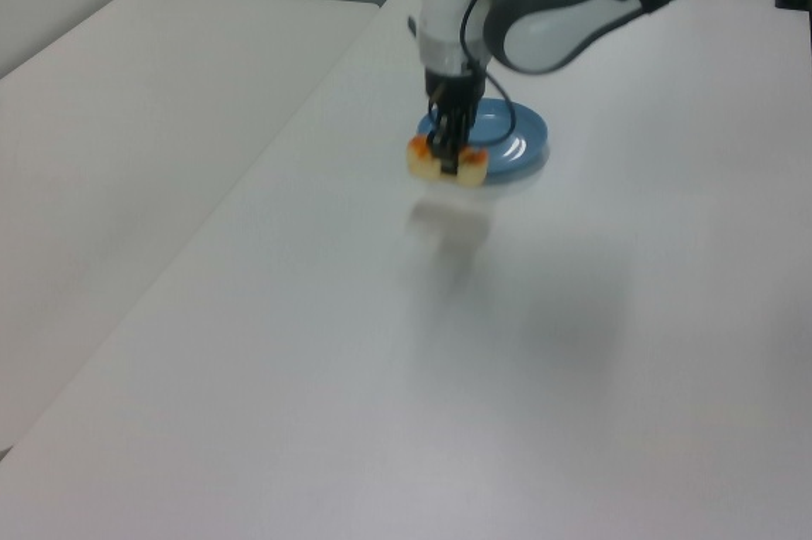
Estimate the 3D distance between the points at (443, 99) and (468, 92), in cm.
3.1
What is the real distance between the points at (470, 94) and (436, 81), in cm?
4.4
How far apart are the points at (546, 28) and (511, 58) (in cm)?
4.8
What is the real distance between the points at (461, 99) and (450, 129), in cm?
4.6
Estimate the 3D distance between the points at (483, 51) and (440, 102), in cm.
8.5
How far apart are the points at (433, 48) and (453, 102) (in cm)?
7.8
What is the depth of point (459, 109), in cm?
103.4
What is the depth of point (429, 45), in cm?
98.2
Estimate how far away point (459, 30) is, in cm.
95.3
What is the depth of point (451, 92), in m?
1.017
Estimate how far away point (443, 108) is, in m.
1.036
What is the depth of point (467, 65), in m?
0.984
